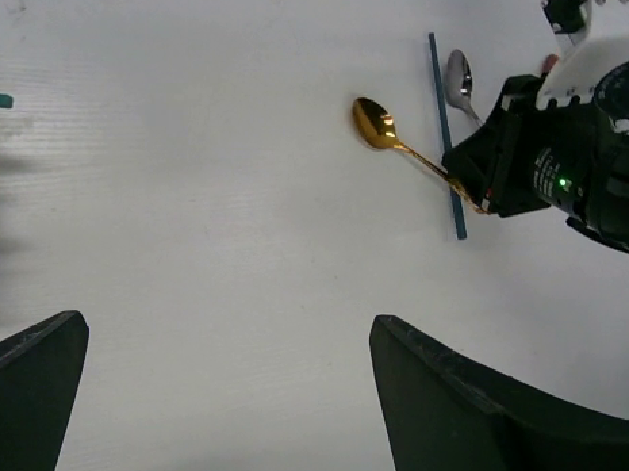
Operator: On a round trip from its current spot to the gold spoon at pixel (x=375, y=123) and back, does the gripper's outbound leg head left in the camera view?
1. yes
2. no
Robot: 2.
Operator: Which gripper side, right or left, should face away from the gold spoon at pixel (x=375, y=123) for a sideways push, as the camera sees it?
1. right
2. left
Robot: 2.
